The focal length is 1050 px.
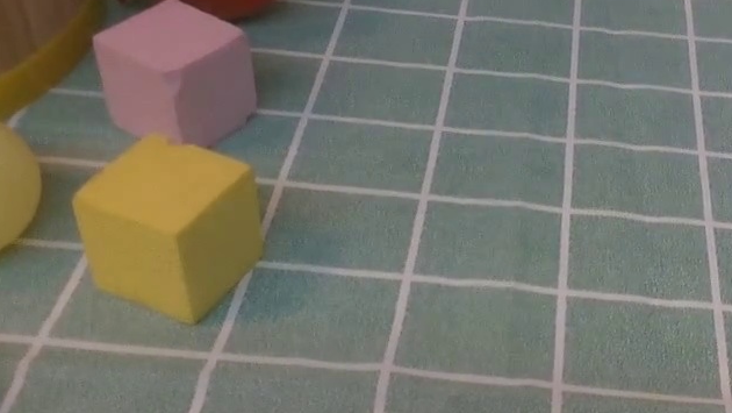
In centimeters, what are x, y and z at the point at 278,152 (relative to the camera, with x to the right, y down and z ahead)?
(-2.9, -1.8, 37.0)

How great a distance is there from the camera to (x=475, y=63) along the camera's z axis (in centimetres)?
41.1

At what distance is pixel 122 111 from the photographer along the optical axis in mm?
376

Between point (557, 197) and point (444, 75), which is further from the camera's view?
point (444, 75)

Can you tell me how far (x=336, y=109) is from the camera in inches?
15.32

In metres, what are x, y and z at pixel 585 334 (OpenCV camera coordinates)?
(0.063, 0.037, 0.299)

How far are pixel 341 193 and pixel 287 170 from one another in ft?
0.073

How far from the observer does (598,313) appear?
30.5 cm

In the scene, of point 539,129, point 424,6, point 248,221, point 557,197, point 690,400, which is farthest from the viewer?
point 424,6

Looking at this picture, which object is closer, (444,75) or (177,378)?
(177,378)

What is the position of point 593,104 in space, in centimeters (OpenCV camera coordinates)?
(8.4, -3.8, 38.8)

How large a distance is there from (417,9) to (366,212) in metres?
0.130

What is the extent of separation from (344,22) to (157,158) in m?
0.149

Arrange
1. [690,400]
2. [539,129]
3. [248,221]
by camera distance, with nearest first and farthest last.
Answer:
[690,400] → [248,221] → [539,129]

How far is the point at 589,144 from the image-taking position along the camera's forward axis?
369mm

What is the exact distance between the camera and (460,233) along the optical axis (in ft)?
1.099

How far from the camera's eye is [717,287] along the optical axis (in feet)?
1.022

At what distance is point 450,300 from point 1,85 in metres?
0.175

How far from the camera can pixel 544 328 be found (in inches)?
11.86

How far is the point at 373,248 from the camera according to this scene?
0.331 metres

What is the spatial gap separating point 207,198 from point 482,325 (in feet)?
0.277

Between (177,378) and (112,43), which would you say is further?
(112,43)

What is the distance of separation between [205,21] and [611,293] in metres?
0.164
